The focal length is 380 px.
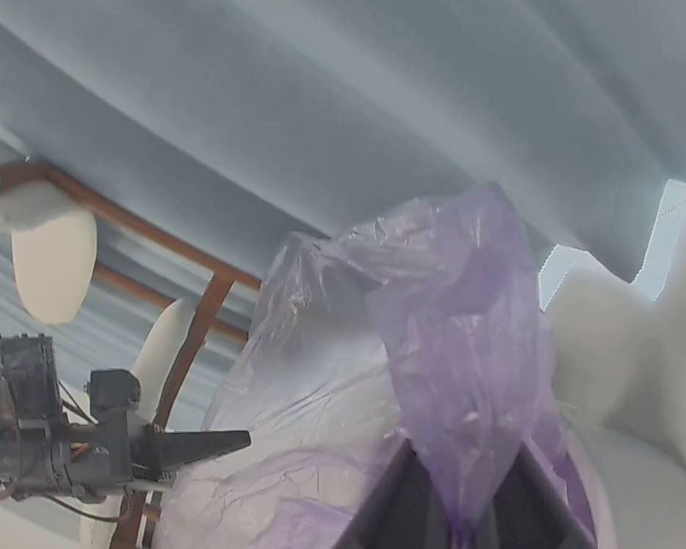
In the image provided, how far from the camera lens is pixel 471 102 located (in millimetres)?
243

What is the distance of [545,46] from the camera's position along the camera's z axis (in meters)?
0.24

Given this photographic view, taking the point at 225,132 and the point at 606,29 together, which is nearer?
the point at 606,29

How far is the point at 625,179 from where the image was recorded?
0.29m

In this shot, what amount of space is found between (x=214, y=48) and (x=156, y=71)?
0.06 m

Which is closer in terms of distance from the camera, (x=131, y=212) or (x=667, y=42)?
(x=667, y=42)

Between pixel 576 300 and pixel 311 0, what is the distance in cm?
45.6

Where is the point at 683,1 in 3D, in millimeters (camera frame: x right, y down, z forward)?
(199, -167, 131)

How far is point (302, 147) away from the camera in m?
0.39

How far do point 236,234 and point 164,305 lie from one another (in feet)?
1.13

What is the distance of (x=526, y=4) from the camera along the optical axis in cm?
22.3

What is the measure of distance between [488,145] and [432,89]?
6.2 cm

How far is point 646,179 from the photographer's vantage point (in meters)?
0.31

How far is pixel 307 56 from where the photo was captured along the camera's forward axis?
35.5cm

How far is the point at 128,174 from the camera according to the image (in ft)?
1.58

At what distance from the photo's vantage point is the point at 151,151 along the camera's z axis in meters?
0.48

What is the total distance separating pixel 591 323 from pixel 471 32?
371mm

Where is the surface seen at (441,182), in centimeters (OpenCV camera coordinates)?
(11.2, -10.7, 42.7)

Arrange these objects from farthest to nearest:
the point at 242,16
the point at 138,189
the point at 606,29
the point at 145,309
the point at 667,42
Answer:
1. the point at 145,309
2. the point at 138,189
3. the point at 242,16
4. the point at 606,29
5. the point at 667,42

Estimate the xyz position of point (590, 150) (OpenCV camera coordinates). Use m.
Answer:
(0.215, -0.108, 0.274)

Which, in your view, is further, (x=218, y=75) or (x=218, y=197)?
(x=218, y=197)

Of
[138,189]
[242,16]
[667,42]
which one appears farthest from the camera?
[138,189]

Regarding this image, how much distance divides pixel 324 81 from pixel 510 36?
20.0 centimetres
